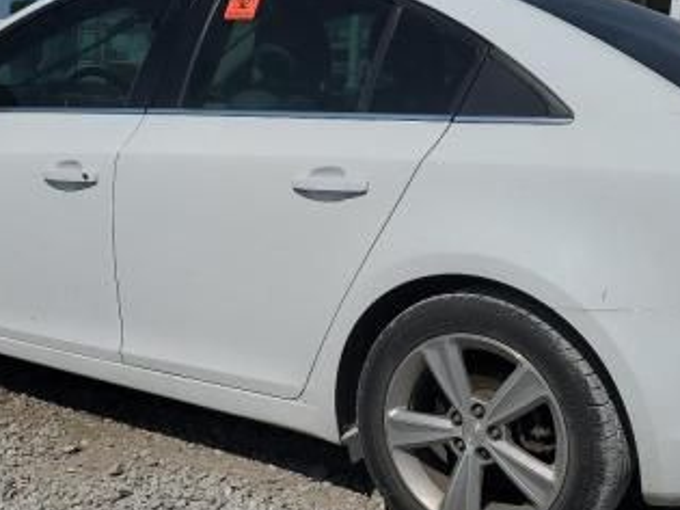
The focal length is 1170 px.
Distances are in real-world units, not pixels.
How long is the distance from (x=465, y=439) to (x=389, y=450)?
237 millimetres

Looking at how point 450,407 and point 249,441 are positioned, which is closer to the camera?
point 450,407

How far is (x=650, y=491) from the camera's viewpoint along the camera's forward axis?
2863 millimetres

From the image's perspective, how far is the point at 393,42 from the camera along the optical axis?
3.32 metres

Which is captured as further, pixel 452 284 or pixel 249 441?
pixel 249 441

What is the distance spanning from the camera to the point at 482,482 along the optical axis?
3136 millimetres

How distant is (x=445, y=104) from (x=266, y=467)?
1.43 metres

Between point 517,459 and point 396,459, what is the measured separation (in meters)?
0.36

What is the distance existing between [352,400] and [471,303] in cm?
57

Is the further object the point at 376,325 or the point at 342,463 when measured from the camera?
the point at 342,463

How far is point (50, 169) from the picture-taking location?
3819 millimetres

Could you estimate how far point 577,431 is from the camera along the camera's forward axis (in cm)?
288

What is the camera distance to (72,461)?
3909 mm

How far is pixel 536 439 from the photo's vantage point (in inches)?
121

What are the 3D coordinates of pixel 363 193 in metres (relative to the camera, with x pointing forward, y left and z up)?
(3.17, -0.06, 0.17)

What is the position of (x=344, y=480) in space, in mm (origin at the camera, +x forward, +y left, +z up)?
(3787, -14, -732)

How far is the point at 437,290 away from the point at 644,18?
1203 mm

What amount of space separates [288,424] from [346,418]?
0.19 meters

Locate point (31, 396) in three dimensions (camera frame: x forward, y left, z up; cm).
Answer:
(454, 119, -55)

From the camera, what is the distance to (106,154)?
3.69 metres

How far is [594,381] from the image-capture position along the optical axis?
9.39ft
